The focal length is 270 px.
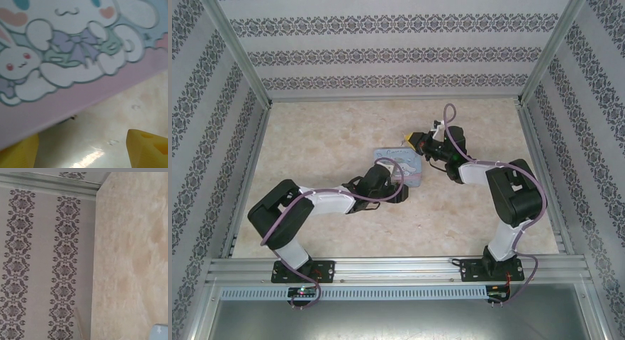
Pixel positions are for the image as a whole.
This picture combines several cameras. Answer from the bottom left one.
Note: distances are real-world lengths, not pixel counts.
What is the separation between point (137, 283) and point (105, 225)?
9.78 inches

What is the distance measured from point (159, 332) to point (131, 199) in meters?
0.332

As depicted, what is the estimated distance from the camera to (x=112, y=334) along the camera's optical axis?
1.713 feet

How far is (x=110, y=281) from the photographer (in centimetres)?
57.1

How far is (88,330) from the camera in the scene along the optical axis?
0.745 m

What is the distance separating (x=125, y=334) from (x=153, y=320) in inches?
4.26

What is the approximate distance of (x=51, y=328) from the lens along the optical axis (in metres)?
0.728

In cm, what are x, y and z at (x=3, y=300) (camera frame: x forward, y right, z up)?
(71.3, -21.4, -11.9)

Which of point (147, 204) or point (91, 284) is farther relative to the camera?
point (91, 284)

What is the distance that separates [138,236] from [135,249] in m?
0.024

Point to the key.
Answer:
[83, 332]

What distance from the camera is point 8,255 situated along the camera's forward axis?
735 mm

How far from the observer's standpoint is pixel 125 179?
537 mm

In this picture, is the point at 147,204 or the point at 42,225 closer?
the point at 147,204

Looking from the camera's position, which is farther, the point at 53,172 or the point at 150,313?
the point at 53,172

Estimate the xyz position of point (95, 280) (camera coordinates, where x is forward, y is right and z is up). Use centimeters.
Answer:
(69.1, 2.9, -6.3)

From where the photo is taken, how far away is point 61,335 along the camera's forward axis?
730mm

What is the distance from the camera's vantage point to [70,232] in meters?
0.784
